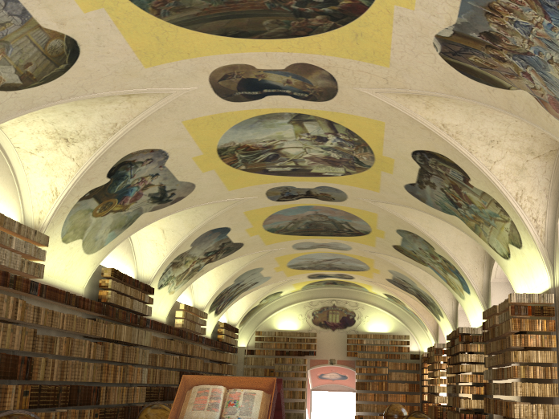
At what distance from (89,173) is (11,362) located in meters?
4.16

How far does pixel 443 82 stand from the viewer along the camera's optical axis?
38.4 feet

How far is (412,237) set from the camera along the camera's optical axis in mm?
23015

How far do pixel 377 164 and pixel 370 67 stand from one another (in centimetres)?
523

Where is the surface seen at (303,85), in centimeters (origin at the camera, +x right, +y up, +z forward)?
(46, 236, 1363)

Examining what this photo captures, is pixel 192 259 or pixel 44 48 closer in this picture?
pixel 44 48

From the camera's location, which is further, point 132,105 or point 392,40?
point 132,105

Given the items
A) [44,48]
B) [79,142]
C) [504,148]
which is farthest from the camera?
[79,142]

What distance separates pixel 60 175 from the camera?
1524cm

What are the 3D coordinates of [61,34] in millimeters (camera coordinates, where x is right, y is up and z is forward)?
(-3275, 2626, 10950)

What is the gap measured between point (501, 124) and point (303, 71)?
3829 millimetres

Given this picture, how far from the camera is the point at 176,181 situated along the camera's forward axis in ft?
59.4

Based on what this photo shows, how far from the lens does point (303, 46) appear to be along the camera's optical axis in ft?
39.6

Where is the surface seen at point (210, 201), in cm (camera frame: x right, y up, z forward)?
(-196, 24, 2051)

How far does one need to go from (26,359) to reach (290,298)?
2653 centimetres

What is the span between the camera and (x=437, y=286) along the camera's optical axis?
95.8 ft

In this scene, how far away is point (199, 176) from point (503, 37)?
10.3 metres

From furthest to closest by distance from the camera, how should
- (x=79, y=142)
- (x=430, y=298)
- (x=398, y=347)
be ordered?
1. (x=398, y=347)
2. (x=430, y=298)
3. (x=79, y=142)

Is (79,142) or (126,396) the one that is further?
(126,396)

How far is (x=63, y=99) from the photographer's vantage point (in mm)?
12588

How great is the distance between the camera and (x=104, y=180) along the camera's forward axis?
1607cm

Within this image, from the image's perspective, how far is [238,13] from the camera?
36.6ft

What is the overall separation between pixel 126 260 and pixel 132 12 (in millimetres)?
12450
